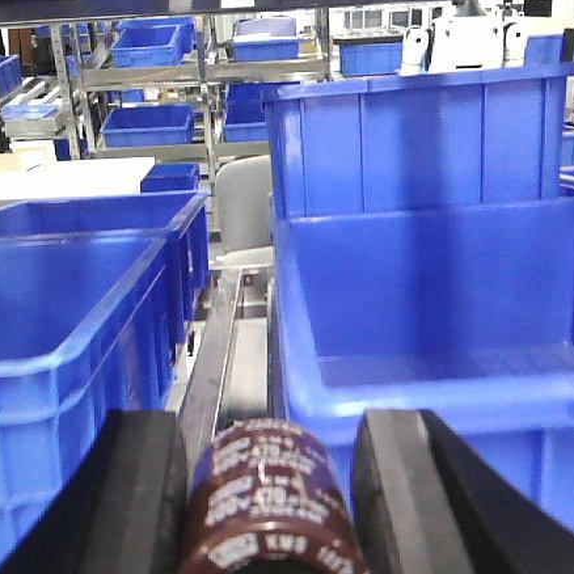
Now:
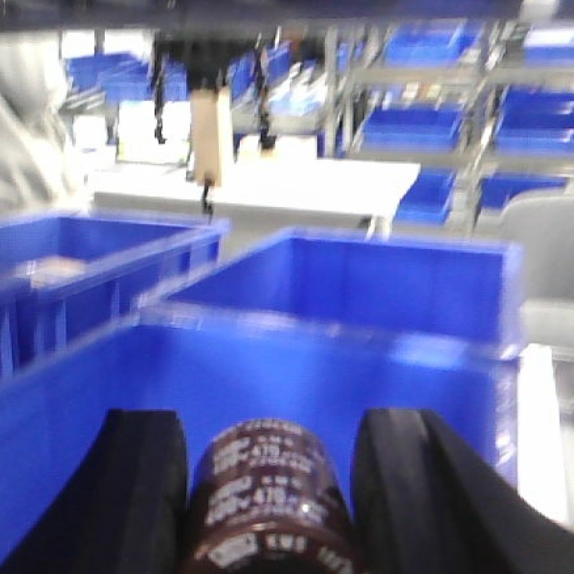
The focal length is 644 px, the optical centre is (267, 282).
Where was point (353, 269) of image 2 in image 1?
[86, 224]
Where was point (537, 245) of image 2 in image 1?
[246, 200]
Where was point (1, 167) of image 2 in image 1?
out of view
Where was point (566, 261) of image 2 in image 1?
[269, 209]
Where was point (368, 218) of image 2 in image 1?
hidden
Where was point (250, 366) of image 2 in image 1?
out of view
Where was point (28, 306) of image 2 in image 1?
out of view
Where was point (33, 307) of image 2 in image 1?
out of view
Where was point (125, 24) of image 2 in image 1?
out of view
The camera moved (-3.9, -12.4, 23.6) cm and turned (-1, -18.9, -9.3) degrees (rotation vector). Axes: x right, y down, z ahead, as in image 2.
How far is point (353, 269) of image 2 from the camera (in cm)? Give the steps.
Same point in image 1: (86, 224)
Lens distortion: small
Without the rotation = (86, 224) rotated by (1, 18.9, 9.3) degrees = (314, 204)
Shift in y = 204 - 269 = -65 px
Pixels from centre = 204 - 282 = -78 px
Depth = (focal length * move down - pixels from centre * move ahead) / shift = (644 * (-12.4) - (-78) * 23.6) / (-65) = (-7985.6 - (-1840.8)) / (-65) = -6144.8 / (-65) = 94.5 cm
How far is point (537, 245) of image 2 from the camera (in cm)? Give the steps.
Same point in image 1: (246, 200)
Lens distortion: small
Without the rotation = (246, 200) rotated by (1, 18.9, 9.3) degrees = (479, 200)
Shift in x = 479 - 537 = -58 px
Pixels from centre = 479 - 267 = 212 px
Depth = (focal length * move right - pixels from centre * move ahead) / shift = (644 * (-3.9) - 212 * 23.6) / (-58) = (-2511.6 - 5003.2) / (-58) = -7514.8 / (-58) = 129.6 cm
